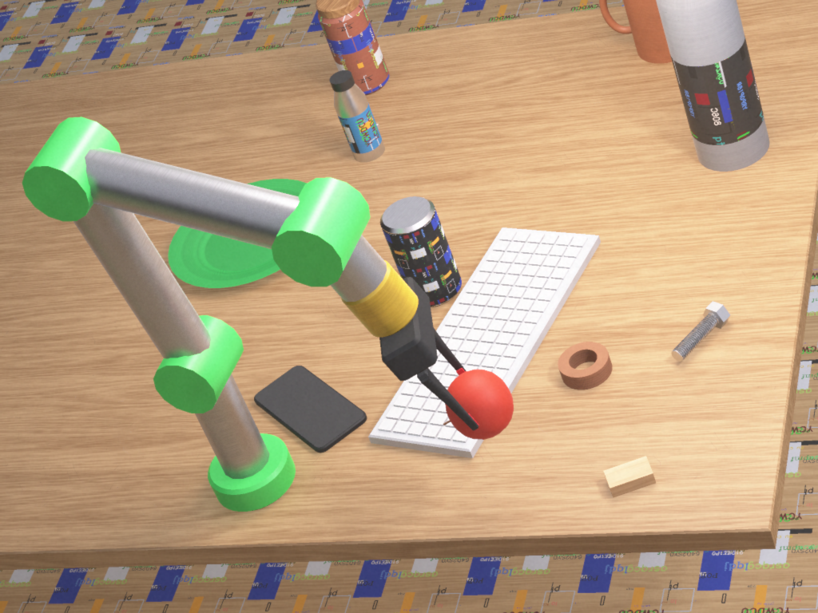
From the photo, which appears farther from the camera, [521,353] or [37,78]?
[37,78]

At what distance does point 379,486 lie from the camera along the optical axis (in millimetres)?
2238

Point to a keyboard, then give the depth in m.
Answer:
[490, 330], 2.357 m

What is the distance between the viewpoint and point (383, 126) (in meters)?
2.77

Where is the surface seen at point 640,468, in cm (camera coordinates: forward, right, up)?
(212.0, 23.6, -16.6)

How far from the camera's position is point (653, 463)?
2.14 m

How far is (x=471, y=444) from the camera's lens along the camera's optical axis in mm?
2224

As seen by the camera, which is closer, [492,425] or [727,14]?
[492,425]

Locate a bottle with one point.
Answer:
[356, 118]

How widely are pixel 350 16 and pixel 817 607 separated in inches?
39.53

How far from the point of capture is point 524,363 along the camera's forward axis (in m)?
2.31

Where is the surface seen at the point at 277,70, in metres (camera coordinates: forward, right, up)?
(2.960, -0.187, 0.337)

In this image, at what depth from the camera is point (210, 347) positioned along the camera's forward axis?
7.102 feet

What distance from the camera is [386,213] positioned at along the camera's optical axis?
7.882 ft

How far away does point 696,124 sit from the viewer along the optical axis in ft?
8.03

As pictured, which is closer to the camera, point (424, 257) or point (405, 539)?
point (405, 539)

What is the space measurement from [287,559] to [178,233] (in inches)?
24.22

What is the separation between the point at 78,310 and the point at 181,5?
2.03 metres

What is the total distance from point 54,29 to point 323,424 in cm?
254.4
